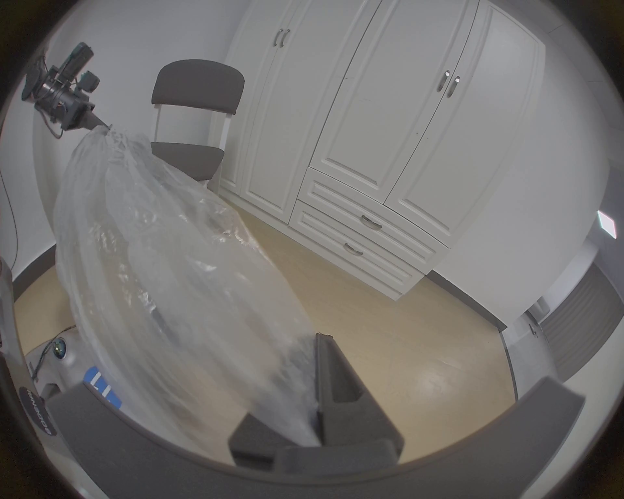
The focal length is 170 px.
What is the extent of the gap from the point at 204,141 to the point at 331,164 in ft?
3.701

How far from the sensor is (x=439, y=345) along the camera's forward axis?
2.551 feet

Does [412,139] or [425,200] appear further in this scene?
[425,200]

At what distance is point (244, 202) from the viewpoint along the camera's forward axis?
41.75 inches

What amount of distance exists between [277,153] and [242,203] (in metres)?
0.442

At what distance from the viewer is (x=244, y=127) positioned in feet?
2.599

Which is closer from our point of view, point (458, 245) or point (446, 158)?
point (446, 158)

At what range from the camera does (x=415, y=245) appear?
0.732 m

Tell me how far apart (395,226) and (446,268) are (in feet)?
3.103

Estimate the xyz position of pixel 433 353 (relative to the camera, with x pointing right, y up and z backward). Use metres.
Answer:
(0.673, -0.573, -0.723)

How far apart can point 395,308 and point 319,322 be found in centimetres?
51.1

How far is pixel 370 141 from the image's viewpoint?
2.016 feet

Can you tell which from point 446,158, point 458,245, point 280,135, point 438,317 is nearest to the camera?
point 446,158

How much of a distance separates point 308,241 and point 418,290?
0.895 meters

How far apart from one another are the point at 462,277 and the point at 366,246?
3.712ft

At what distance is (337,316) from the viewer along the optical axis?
0.731m

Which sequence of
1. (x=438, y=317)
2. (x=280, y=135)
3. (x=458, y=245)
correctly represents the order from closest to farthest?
1. (x=280, y=135)
2. (x=438, y=317)
3. (x=458, y=245)

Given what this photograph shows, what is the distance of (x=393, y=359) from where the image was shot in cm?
64.0

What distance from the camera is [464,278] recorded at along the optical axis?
3.840 feet

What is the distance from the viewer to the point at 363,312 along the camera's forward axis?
0.802 meters

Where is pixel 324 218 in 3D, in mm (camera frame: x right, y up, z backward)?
(67, 163, -875)

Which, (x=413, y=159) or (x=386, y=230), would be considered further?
(x=386, y=230)

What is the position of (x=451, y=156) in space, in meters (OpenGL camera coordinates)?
(0.560, 0.376, -0.502)
